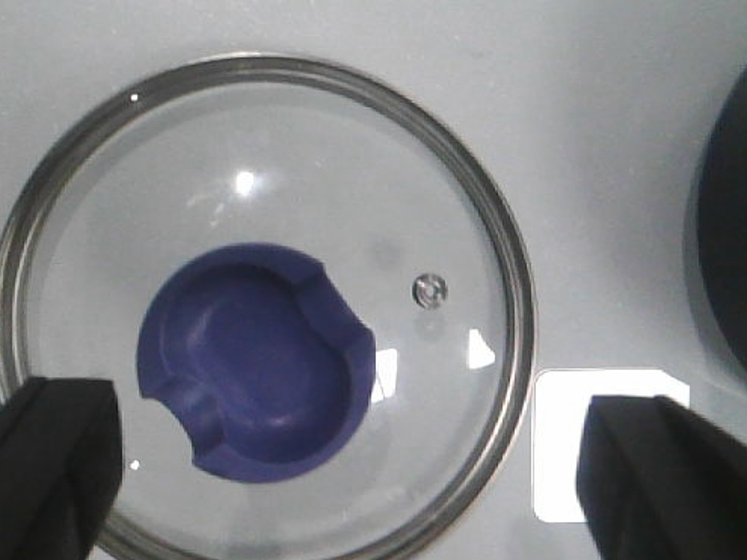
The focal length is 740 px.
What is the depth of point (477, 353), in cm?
25.0
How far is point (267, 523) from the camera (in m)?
0.25
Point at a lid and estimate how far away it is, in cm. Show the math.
Pixel: (233, 166)
Edge pixels: (115, 97), (421, 546)
Apparent size = sqrt((421 - 115)^2 + (546 - 97)^2) = 543 px
Actual size: about 17.7 cm
Depth = focal length * actual size / apparent size = 740 * 17.7 / 543 = 24.1 cm
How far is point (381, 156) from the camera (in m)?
0.24
